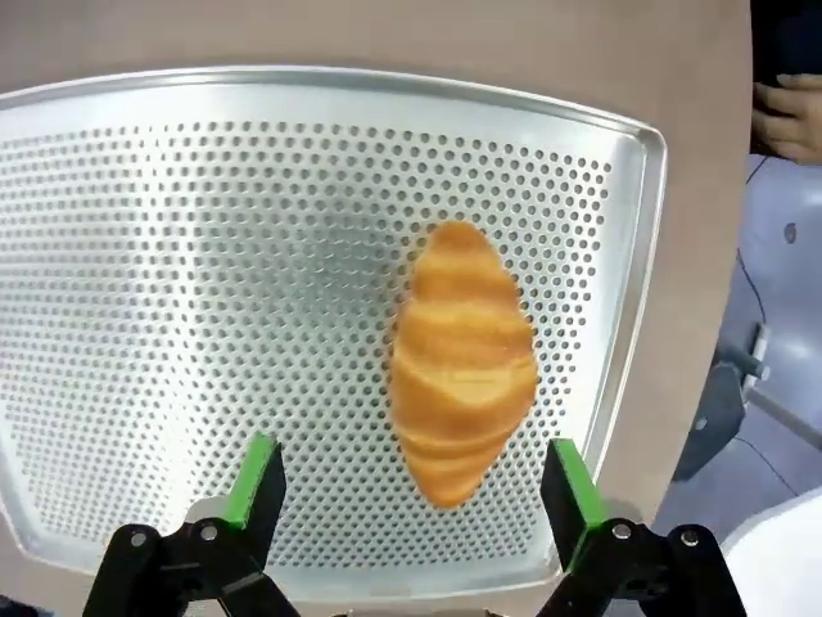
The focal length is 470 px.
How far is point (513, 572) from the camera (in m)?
0.29
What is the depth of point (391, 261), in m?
0.22
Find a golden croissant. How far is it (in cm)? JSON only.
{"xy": [464, 366], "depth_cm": 18.8}
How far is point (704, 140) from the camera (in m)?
0.22
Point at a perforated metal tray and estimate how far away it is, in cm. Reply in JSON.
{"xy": [215, 228], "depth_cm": 20.1}
